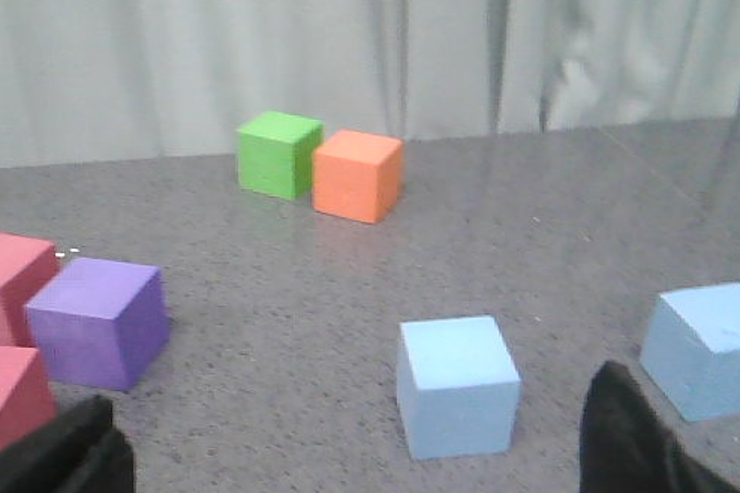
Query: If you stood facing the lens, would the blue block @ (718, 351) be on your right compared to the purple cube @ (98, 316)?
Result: no
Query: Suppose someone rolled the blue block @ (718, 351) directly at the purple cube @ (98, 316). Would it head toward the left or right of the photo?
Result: left
